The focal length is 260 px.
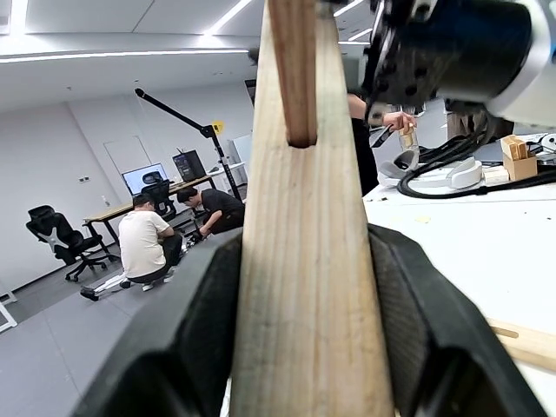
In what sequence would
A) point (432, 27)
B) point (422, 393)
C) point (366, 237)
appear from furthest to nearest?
1. point (432, 27)
2. point (366, 237)
3. point (422, 393)

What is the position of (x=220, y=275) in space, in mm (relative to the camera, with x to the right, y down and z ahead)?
(-17, 13, 66)

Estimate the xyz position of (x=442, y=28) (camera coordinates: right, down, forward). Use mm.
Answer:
(97, -123, 165)

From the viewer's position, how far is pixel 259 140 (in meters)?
0.100

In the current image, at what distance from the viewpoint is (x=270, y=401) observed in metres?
0.063

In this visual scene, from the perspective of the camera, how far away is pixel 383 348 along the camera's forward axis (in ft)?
0.219

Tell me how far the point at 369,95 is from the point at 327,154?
5.32 inches

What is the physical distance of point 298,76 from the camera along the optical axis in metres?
0.078

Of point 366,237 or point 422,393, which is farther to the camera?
point 366,237

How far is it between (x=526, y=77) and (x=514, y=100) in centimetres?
1.6

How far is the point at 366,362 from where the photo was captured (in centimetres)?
6.5

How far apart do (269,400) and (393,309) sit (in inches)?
1.45

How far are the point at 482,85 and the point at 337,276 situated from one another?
20.1 cm

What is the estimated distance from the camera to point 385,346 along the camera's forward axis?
0.067 m

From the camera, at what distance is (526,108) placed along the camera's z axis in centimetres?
18.8

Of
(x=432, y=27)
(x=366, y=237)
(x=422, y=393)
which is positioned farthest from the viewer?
(x=432, y=27)

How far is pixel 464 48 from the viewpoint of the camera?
0.170 meters

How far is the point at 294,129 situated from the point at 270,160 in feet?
0.045

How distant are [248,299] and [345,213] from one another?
0.130 ft

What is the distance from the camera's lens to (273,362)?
66 millimetres

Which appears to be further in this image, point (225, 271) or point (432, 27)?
point (432, 27)

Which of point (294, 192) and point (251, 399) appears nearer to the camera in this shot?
point (251, 399)

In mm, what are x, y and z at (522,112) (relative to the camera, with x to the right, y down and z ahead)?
(173, -81, 192)
